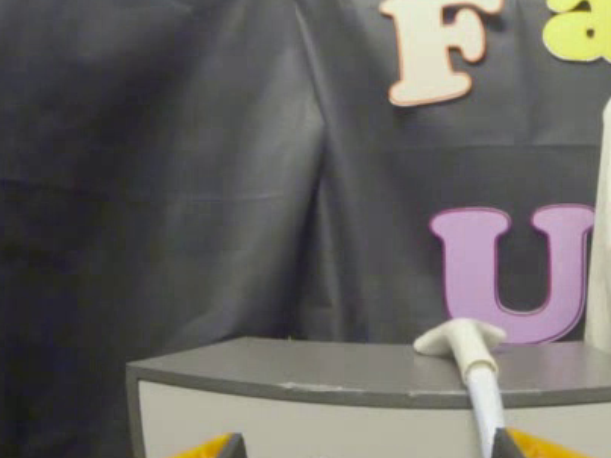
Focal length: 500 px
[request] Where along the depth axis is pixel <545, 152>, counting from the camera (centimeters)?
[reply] 84.4 cm.
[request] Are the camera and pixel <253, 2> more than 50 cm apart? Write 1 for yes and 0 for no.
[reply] 1
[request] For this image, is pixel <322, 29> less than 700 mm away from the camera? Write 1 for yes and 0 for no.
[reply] 0
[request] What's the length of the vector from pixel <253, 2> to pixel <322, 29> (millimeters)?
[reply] 181 mm.
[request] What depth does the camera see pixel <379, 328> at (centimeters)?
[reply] 92.7 cm.
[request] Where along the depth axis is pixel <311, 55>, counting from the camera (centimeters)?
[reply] 101.9 cm.
